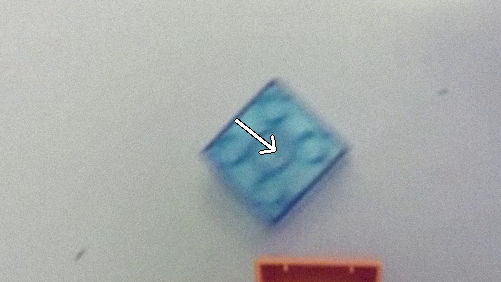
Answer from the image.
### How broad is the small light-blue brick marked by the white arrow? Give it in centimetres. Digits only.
3.3

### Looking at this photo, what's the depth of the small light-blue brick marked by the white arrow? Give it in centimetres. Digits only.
12.2

